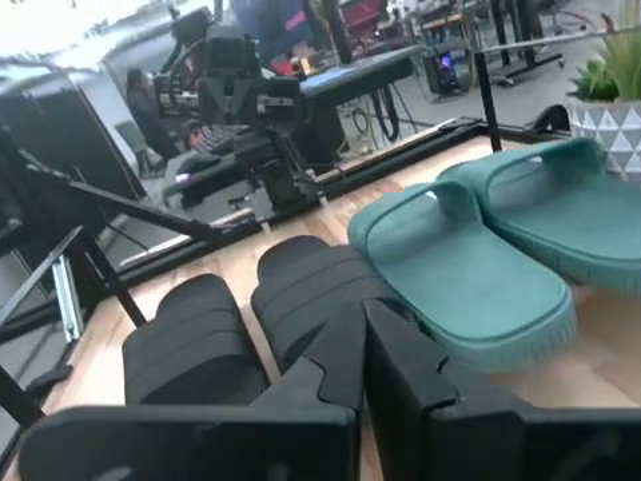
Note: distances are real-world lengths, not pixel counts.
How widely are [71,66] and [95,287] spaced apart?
427.8 centimetres

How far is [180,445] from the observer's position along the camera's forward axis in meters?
0.036

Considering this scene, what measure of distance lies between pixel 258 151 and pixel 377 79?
1.959 feet

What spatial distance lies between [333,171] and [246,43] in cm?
37.1

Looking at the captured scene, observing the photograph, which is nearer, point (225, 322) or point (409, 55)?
point (225, 322)

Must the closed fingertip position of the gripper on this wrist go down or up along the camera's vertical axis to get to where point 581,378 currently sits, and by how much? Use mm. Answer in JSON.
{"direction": "down", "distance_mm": 69}

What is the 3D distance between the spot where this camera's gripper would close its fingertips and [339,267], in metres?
0.189

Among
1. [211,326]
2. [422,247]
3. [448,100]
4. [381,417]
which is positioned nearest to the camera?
[381,417]

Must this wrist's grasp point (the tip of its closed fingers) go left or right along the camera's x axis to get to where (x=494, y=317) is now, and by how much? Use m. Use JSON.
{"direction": "right", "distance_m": 0.087}

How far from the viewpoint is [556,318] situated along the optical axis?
0.736 ft

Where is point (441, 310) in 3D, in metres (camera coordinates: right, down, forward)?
(0.075, 0.043, 0.268)

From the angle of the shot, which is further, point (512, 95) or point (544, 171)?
point (512, 95)

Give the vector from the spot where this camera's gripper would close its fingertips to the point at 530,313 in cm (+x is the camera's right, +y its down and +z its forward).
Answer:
(10.2, 2.0, 12.3)

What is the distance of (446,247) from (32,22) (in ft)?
16.033

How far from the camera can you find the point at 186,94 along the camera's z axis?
22.32 inches

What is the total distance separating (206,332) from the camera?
0.964ft

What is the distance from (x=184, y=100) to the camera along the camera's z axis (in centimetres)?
56.8

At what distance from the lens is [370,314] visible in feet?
0.317

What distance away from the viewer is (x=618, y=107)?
1.062 ft

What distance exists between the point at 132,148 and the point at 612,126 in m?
4.685

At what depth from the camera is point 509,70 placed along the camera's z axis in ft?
16.215

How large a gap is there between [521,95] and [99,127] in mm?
4087

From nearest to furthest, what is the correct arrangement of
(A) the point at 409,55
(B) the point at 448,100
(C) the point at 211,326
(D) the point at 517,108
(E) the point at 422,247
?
(C) the point at 211,326 < (E) the point at 422,247 < (A) the point at 409,55 < (D) the point at 517,108 < (B) the point at 448,100

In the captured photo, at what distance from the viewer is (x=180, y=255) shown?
2.422 feet

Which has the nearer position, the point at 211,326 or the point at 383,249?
the point at 211,326

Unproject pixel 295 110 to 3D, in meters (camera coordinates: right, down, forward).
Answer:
(-0.035, -0.184, 0.617)

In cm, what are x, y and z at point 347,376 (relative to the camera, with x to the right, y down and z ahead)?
(0.4, 2.1, 6.8)
